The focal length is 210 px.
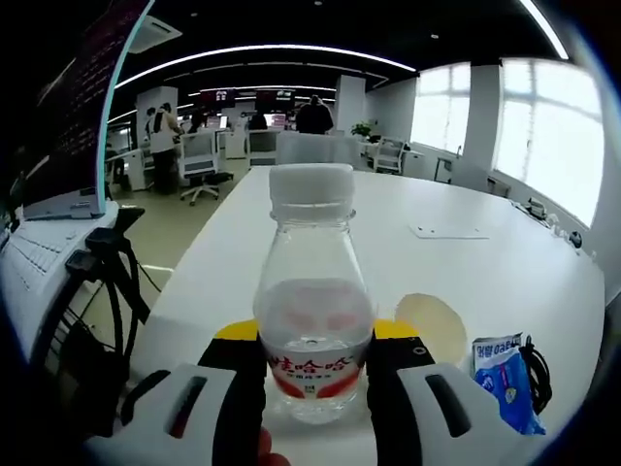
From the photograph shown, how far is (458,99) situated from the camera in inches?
91.26

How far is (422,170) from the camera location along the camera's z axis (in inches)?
120.53

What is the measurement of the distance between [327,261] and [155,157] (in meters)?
3.198

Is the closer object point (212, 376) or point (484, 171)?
point (212, 376)

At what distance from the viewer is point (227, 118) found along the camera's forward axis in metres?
2.847

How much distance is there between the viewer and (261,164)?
2142 mm

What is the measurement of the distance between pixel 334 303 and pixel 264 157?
2.312 meters

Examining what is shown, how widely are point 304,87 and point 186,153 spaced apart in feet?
14.533

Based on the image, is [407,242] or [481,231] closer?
[407,242]

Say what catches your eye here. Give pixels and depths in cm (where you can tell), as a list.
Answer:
- round pale lid (430, 325)
- clear plastic bottle (313, 320)
- black cable (533, 374)
- blue packet (502, 374)
- table (485, 262): 32.8 cm

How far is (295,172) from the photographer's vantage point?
0.062 m

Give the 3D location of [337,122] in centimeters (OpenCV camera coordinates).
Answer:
(56.8, -300.4, 512.8)

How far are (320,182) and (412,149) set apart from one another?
455.5cm

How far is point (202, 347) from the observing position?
16.0cm

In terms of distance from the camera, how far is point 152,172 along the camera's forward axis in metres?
2.475

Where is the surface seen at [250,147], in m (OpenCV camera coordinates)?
(-0.757, -0.962, 2.132)

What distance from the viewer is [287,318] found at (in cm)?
7.3

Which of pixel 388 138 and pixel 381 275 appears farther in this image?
pixel 388 138
